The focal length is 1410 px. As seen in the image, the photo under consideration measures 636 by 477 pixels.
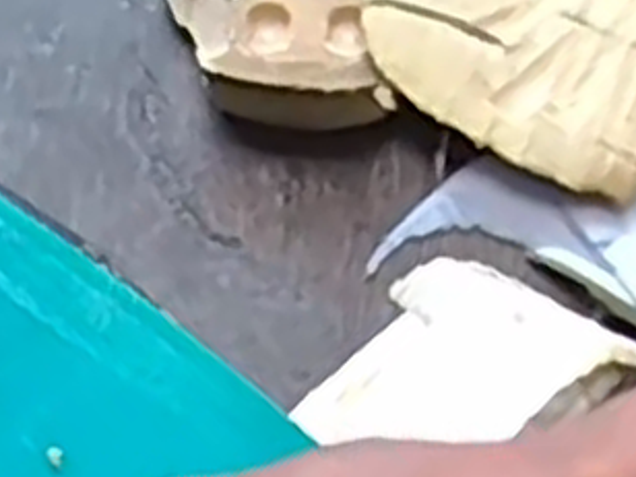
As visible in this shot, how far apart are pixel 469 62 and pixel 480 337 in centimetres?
12.9

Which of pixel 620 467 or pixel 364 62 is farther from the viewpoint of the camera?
pixel 364 62

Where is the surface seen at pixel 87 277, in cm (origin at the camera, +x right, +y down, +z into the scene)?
(-5.7, 1.0, 34.9)

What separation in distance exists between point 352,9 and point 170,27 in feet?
0.297

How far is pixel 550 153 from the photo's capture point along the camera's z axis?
26.41 inches

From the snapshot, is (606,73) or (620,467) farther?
(606,73)

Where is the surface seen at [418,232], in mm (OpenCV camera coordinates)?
(47, -3, 674)

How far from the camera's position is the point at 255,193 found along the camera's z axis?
0.676 meters

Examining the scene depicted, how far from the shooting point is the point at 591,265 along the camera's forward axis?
0.667m

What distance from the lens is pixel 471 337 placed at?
657mm

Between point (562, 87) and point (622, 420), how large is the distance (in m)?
0.441

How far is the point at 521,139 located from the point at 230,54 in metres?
0.144

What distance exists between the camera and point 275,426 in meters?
0.353

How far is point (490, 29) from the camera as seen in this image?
2.248ft

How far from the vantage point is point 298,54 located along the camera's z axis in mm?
685

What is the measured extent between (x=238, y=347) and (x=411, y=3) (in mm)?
186

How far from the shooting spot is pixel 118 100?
2.238ft

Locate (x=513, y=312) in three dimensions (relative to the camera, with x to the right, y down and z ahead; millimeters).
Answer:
(89, 33, 660)

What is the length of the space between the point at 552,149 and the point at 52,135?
9.36 inches

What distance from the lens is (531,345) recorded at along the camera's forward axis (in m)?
0.655
